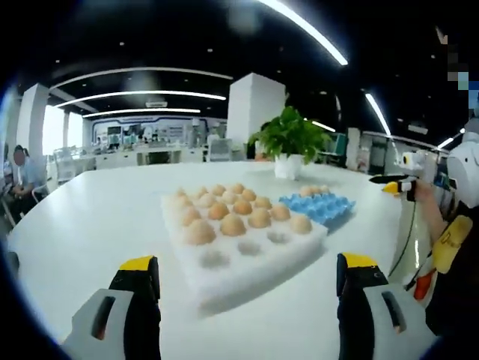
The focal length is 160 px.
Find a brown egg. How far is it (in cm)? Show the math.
Location: (218, 210)
Opposite edges: (209, 211), (228, 211)
Size in the image = 228 − 209 = 19 px
Actual size ≈ 3.4 cm
Distance = focal length × actual size / size in the image = 160 × 3.4 / 19 = 28.6 cm
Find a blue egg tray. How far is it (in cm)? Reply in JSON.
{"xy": [325, 209], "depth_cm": 34.0}
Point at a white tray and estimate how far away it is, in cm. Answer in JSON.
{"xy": [223, 286], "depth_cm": 15.0}
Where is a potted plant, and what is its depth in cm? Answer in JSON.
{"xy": [293, 142], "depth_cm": 66.3}
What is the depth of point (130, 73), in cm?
236.4
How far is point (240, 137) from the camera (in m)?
3.58
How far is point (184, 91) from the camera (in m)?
4.12
